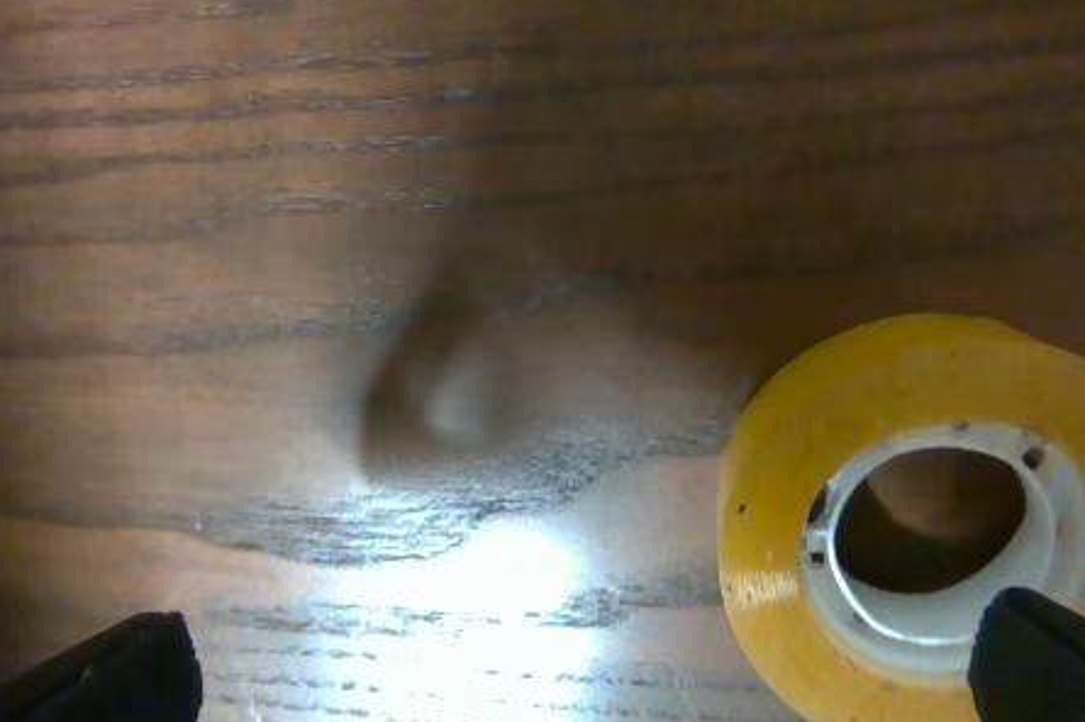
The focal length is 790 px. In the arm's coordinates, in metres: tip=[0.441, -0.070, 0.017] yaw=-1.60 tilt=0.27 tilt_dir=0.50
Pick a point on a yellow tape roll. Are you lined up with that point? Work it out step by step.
Yellow tape roll: at (779, 554)
Where the gripper would land: (599, 571)
Error right in the picture ≈ 0.025 m
Error up in the picture ≈ 0.012 m
Picture right, in the arm's axes = (cos(yaw), sin(yaw)) = (cos(-1.60), sin(-1.60)) = (-0.029, -1.000)
Picture up, in the arm's axes = (-sin(yaw), cos(yaw)) = (1.000, -0.029)
Move = error right × picture right + error up × picture up = 0.025 × (-0.029, -1.000) + 0.012 × (1.000, -0.029) = (0.011, -0.025) m
Target = tip + move = (0.441, -0.070) + (0.011, -0.025) = (0.452, -0.095) m
Length of the move = √(0.011² + (-0.025)²) = 0.027 m
Lined up (within 0.02 m)? 0.027 ≥ 0.02, so no
